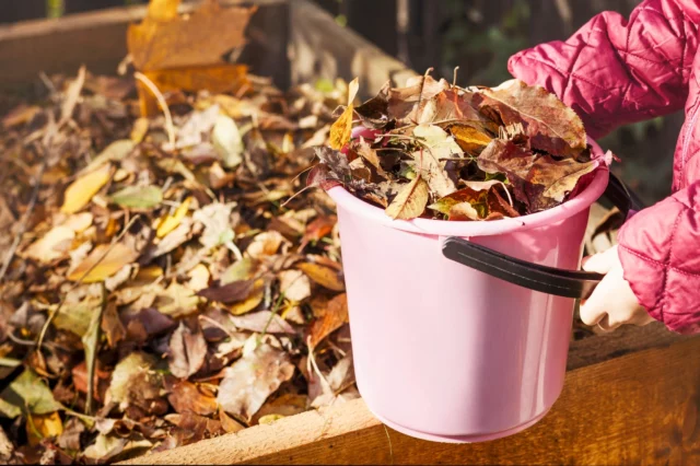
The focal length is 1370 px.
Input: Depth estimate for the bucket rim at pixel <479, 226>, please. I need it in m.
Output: The distance between the lens and the bucket rim at pixel <479, 226> is 1.114 meters.
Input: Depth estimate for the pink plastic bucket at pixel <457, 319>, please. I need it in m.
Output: The distance between the lens and the pink plastic bucket at pixel <457, 319> is 1.176 meters.
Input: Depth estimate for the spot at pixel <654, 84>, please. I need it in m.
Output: The distance between the lens and the spot at pixel <654, 84> is 1.340 meters.
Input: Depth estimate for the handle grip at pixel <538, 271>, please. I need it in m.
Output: The distance between the lens and the handle grip at pixel <538, 271> is 1.122 meters.
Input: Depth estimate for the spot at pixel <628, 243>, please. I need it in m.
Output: The distance between the lens and the spot at pixel <628, 243> is 1.132 meters.
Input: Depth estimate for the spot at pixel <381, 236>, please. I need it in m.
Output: The distance between the lens and the spot at pixel <381, 236> is 1.162 meters.
